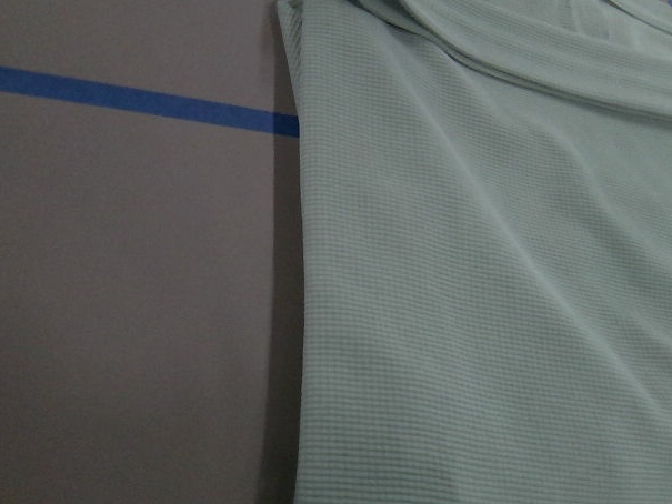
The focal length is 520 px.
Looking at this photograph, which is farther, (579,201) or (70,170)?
(579,201)

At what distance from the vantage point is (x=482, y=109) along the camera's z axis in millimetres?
239

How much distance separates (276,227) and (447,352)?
7.8cm

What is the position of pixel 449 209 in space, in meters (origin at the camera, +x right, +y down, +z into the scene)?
(0.047, -0.018, 0.213)

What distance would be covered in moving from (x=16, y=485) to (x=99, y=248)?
0.074m

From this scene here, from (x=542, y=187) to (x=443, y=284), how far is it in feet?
0.252

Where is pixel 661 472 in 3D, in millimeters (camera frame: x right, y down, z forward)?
(132, 90, 208)

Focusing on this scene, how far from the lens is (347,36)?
23.0 cm

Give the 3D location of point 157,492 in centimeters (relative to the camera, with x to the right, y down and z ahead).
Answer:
(-5.4, 7.3, 15.7)

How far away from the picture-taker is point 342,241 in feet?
0.624

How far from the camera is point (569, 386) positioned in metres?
0.201

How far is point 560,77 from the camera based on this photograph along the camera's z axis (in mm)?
264

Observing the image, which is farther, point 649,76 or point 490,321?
point 649,76

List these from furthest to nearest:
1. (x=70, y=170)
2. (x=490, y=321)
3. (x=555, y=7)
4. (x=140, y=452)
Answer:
(x=555, y=7) → (x=490, y=321) → (x=70, y=170) → (x=140, y=452)

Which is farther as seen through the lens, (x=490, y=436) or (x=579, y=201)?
(x=579, y=201)

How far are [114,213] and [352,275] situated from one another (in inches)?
3.36

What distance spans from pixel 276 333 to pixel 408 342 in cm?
4.7

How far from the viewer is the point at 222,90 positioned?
206 millimetres

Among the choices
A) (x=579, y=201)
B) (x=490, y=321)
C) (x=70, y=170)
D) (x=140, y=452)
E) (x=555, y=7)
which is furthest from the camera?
(x=555, y=7)

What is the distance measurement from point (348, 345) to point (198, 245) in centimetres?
6.4

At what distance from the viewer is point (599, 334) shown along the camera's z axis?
0.218 meters

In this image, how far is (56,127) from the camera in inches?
7.18

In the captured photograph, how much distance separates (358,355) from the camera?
0.175m
